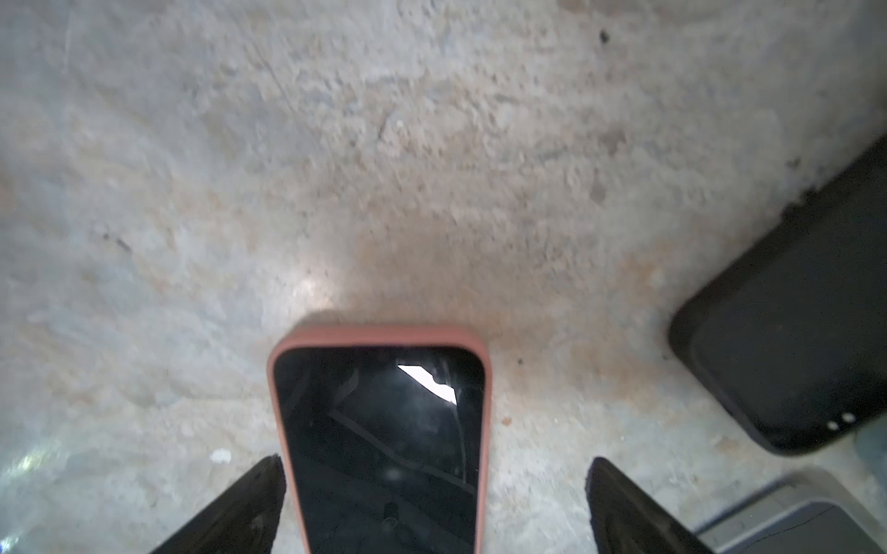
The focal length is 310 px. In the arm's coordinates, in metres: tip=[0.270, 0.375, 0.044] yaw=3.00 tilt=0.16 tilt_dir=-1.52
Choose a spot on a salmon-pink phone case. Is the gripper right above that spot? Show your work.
Salmon-pink phone case: pixel (312, 335)
Going straight down, the gripper lands at: (425, 431)
Error right in the picture: about -0.037 m
Error up in the picture: about 0.035 m
Picture right, in the arm's axes = (cos(yaw), sin(yaw)) = (cos(3.00), sin(3.00)) = (-0.990, 0.141)
Picture up, in the arm's axes = (-sin(yaw), cos(yaw)) = (-0.141, -0.990)
Move = error right * picture right + error up * picture up = -0.037 * (-0.990, 0.141) + 0.035 * (-0.141, -0.990) = (0.032, -0.040) m
Goal = tip + move = (0.270, 0.375) + (0.032, -0.040) = (0.302, 0.335) m
Length of the move = sqrt(0.032^2 + (-0.040)^2) = 0.051 m
Lined up (within 0.02 m)? 0.051 >= 0.02, so no
